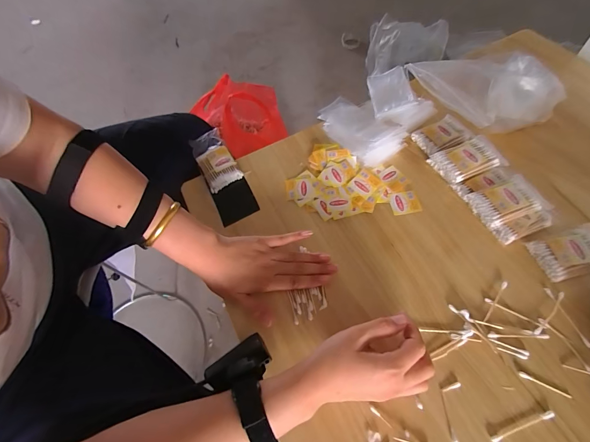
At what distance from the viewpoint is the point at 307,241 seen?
46.4 centimetres

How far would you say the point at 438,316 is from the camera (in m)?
0.393

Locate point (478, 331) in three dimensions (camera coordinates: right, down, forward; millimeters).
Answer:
(220, 134, 376)

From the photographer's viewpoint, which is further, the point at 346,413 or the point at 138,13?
the point at 138,13

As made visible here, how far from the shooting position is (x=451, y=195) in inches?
18.92

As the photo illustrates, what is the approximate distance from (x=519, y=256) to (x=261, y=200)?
379mm

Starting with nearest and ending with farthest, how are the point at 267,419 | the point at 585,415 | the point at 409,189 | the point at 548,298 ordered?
the point at 267,419 → the point at 585,415 → the point at 548,298 → the point at 409,189

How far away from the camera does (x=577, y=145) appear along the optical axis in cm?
50.2

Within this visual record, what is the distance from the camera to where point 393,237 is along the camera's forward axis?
457 millimetres

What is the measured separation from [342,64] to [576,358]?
1.408m

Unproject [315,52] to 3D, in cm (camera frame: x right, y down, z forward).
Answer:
(10.0, -82.8, 153.4)

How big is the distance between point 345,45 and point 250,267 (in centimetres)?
147.0

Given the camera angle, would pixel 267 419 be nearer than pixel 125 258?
Yes

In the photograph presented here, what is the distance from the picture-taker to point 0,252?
0.231 metres

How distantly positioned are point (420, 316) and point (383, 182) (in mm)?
211

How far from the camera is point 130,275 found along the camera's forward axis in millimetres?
759

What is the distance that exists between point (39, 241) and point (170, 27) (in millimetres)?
1695

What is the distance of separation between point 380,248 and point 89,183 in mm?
368

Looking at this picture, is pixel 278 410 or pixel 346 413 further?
pixel 346 413

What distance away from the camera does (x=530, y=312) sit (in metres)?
0.385

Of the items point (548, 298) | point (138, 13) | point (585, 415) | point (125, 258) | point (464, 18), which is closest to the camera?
point (585, 415)

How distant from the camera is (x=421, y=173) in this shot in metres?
0.507

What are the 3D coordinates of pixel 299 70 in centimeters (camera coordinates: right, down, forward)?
(2.3, -70.9, 147.2)
